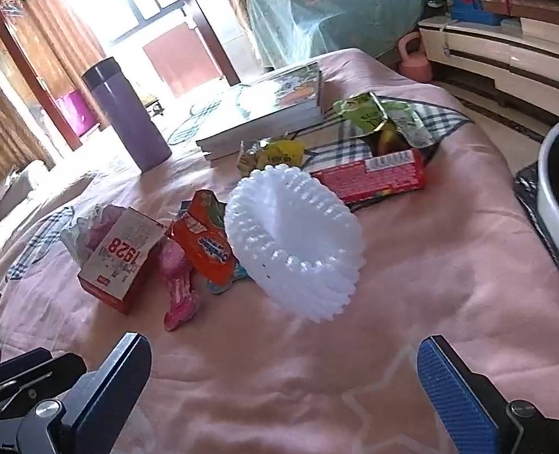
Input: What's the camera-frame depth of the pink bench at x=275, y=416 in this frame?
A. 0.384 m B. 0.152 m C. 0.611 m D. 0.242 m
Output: B.
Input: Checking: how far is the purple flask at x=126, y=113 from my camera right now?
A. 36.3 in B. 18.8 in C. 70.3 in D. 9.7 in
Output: B.
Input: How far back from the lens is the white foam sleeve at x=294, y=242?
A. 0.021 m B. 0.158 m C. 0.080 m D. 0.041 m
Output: B.
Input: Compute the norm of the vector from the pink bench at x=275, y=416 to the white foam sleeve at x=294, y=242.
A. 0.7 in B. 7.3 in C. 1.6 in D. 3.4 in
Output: D.
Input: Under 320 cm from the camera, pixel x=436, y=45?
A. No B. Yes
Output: B.
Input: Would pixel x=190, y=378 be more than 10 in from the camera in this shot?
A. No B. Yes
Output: A.
